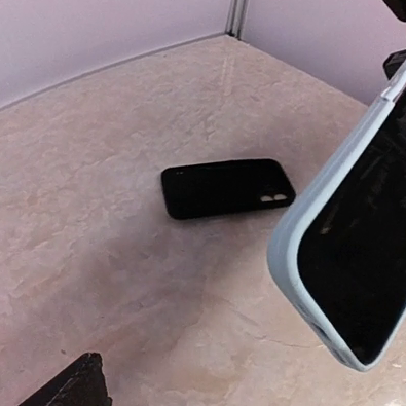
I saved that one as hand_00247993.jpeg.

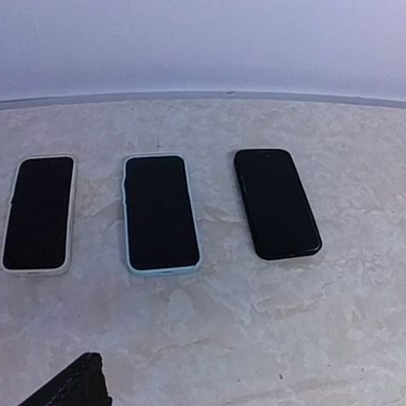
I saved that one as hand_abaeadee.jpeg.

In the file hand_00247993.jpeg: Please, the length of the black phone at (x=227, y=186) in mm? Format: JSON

{"value_mm": 152}

